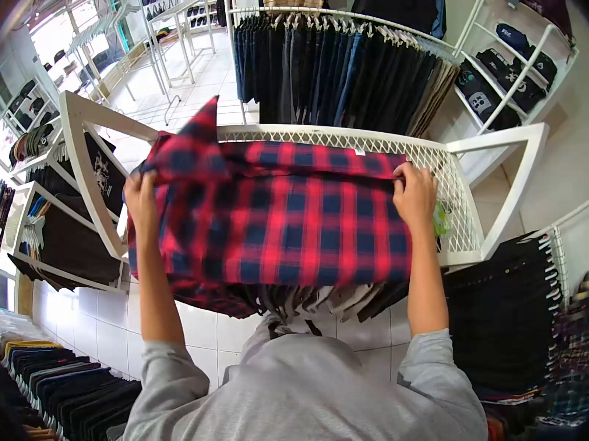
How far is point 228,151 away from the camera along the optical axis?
20.12 inches

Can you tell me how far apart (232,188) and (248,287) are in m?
0.29

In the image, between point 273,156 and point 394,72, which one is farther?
point 394,72

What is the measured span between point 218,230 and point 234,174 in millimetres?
134

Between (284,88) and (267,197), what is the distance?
116.1 cm

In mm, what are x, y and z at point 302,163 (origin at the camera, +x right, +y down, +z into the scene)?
(17, -123, 479)

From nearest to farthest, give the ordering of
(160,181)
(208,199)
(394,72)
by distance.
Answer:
(160,181) → (208,199) → (394,72)

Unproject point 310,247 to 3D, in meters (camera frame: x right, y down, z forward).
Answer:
(0.032, 0.054, 0.451)

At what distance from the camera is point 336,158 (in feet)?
1.57

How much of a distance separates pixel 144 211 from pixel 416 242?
483mm

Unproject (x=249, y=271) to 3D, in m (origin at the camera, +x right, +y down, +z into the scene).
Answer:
(-0.089, 0.102, 0.439)

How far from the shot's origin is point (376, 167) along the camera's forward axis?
0.47 metres

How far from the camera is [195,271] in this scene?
0.43 metres

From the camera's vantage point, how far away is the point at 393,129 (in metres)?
1.50

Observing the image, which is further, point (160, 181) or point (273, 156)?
point (273, 156)

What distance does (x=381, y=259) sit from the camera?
0.45 m

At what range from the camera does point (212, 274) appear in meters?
0.45

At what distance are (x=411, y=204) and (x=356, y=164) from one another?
5.87 inches

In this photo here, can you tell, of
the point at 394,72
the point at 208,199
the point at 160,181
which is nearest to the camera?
the point at 160,181

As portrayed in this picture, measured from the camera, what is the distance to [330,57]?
107.4cm

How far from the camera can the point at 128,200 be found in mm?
311

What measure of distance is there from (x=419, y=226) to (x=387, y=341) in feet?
4.09
